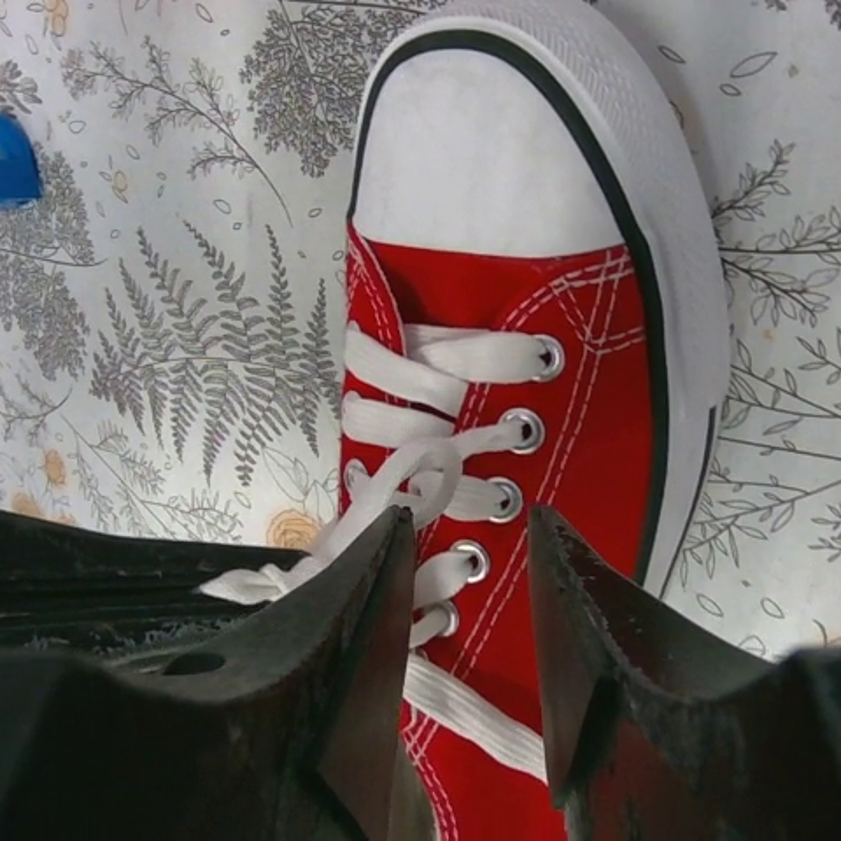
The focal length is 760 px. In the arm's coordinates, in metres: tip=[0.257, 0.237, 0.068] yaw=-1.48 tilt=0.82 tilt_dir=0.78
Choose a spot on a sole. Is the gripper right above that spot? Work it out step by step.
Sole: pixel (551, 35)
Going straight down, the gripper lands at: (507, 500)
Offset right in the image ≈ 0.004 m
Offset up in the image ≈ 0.090 m
Image right, in the arm's axes = (cos(yaw), sin(yaw)) = (cos(-1.48), sin(-1.48)) = (0.091, -0.996)
Image up, in the arm's axes = (-sin(yaw), cos(yaw)) = (0.996, 0.091)
Move = offset right · image right + offset up · image up = 0.004 · (0.091, -0.996) + 0.090 · (0.996, 0.091) = (0.090, 0.004) m
New position = tip + move = (0.257, 0.237) + (0.090, 0.004) = (0.347, 0.241) m
Distance to move = √(0.090² + 0.004²) = 0.090 m
Lined up (within 0.02 m)? 0.090 ≥ 0.02, so no
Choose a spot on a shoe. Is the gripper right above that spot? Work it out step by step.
Shoe: pixel (535, 346)
Going straight down, the gripper lands at: (507, 500)
Offset right in the image ≈ 0.004 m
Offset up in the image ≈ 0.032 m
Image right, in the arm's axes = (cos(yaw), sin(yaw)) = (cos(-1.48), sin(-1.48)) = (0.091, -0.996)
Image up, in the arm's axes = (-sin(yaw), cos(yaw)) = (0.996, 0.091)
Move = offset right · image right + offset up · image up = 0.004 · (0.091, -0.996) + 0.032 · (0.996, 0.091) = (0.032, -0.001) m
New position = tip + move = (0.257, 0.237) + (0.032, -0.001) = (0.289, 0.236) m
Distance to move = √(0.032² + (-0.001)²) = 0.032 m
Lined up (within 0.02 m)? 0.032 ≥ 0.02, so no
